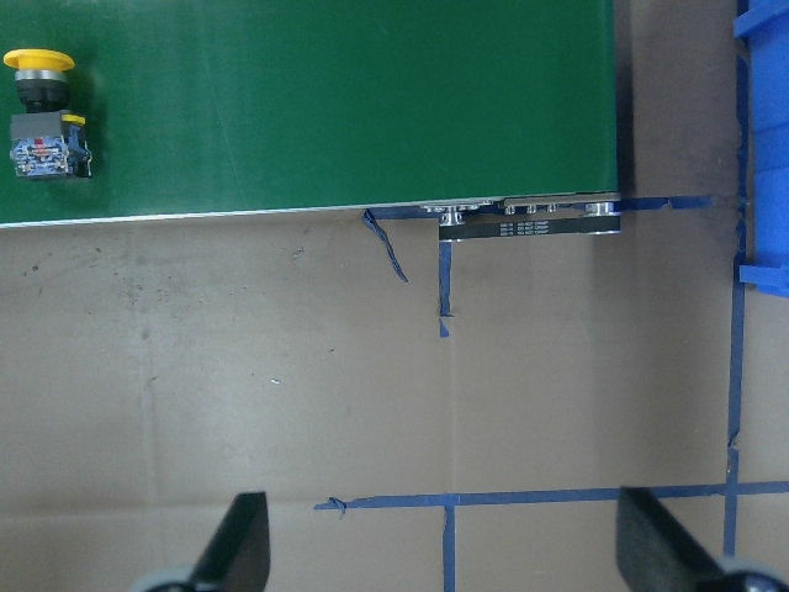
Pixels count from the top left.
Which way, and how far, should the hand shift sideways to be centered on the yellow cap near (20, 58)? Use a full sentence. Laterally, the yellow cap near (20, 58) lies away from the gripper tips by 0.253 m left.
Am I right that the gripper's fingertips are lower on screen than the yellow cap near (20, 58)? Yes.
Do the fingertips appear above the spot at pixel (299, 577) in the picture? Yes.
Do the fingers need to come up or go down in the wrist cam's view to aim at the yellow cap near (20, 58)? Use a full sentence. Aiming the end effector at the yellow cap near (20, 58) requires, in the camera image, a move up.
